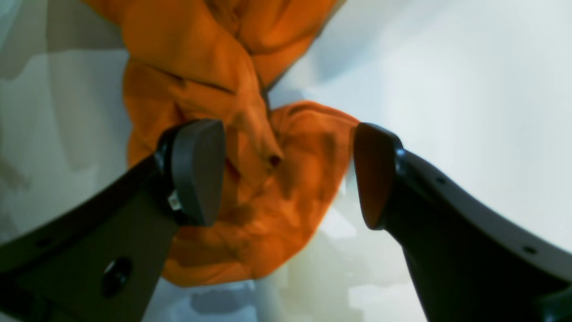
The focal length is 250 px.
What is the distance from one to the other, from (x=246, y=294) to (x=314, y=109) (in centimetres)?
13.2

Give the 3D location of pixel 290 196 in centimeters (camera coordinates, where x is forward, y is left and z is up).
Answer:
(14.5, -0.2, -2.1)

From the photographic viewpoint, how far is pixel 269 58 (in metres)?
0.143

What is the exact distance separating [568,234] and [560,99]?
6.4 centimetres

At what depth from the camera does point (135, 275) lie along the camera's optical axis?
0.221ft

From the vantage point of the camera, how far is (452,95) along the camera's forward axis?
12.3 centimetres

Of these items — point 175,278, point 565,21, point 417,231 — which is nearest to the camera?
point 417,231

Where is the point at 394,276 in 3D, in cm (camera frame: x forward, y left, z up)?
(13.9, -6.2, -6.6)

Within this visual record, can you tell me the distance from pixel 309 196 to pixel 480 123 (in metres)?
0.094

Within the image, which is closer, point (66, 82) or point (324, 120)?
point (324, 120)

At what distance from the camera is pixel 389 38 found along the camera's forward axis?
0.419 feet

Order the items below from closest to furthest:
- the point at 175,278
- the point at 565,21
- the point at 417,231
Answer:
the point at 417,231
the point at 565,21
the point at 175,278

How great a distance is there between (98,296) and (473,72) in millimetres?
167

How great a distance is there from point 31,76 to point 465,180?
32.8cm

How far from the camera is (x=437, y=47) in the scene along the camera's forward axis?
0.122 metres

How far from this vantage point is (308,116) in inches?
5.45

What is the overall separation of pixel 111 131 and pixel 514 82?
25.2 cm

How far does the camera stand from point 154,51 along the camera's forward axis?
0.138 metres

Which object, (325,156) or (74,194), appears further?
(74,194)

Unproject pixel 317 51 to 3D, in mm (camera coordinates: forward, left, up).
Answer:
(139, -18, 62)

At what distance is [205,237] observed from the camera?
16.0 cm

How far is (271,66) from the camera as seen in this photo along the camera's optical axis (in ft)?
0.472
